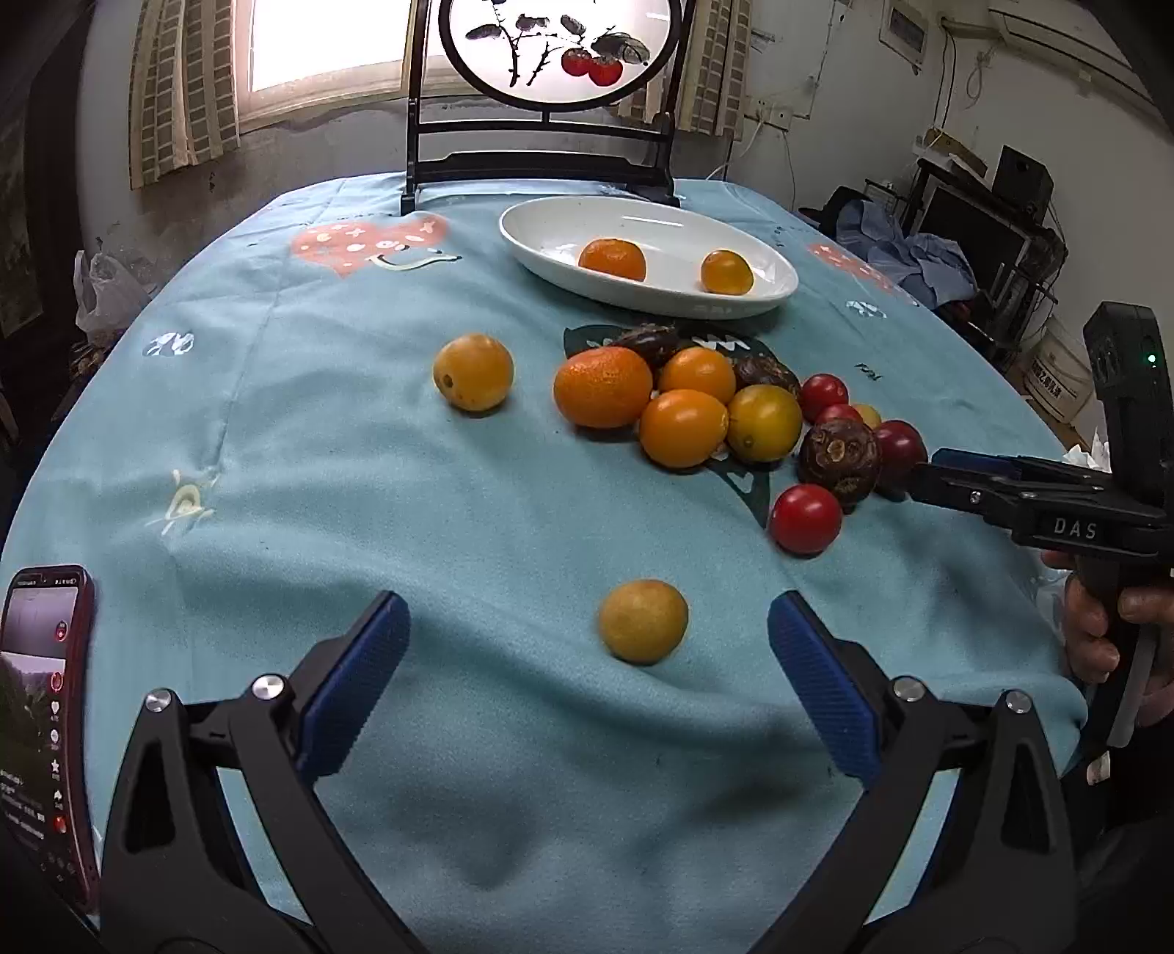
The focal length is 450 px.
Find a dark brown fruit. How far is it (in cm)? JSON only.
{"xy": [837, 455], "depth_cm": 18.7}
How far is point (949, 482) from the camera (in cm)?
15.2
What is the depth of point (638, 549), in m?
0.169
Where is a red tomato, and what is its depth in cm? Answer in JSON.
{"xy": [805, 514], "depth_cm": 16.3}
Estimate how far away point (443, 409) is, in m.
0.208
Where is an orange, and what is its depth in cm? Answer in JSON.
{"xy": [601, 385], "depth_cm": 18.9}
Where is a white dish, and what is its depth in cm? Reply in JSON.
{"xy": [548, 233], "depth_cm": 37.7}
